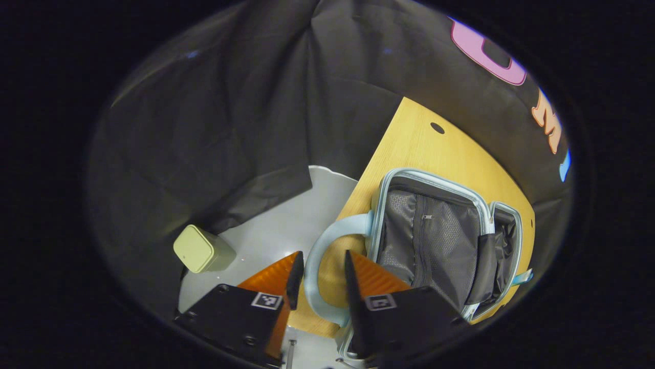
Is the camera more than 29 cm away from the spot at pixel (344,228)? nope
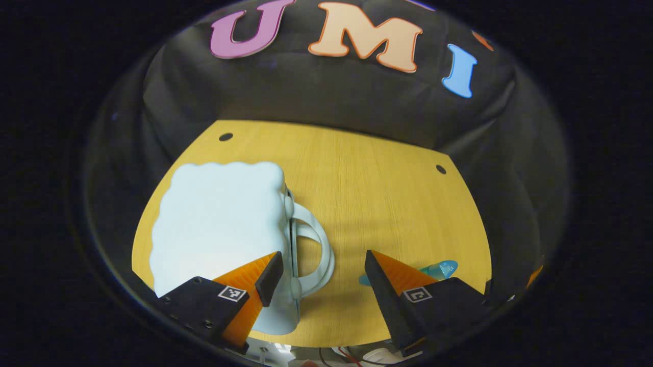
Is the camera more than 9.2 cm away from the spot at pixel (304,302)? yep
